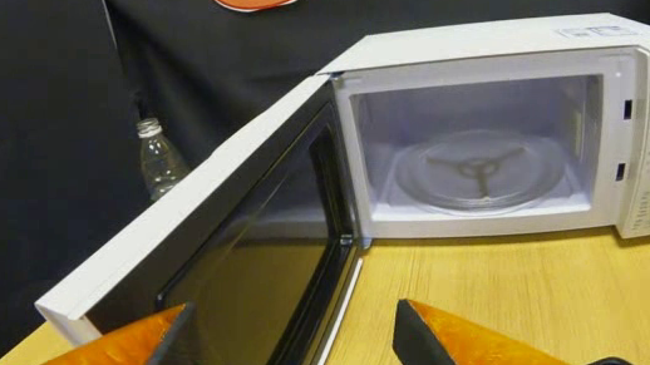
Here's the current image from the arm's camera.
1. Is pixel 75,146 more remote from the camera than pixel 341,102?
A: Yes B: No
A
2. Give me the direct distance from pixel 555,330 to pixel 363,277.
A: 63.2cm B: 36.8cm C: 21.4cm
C
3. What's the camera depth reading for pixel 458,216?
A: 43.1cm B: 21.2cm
A
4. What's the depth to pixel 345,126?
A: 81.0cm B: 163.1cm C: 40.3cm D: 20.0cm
C
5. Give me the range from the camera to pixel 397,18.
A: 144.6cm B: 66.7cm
B
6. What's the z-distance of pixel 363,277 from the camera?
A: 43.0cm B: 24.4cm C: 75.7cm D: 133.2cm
A
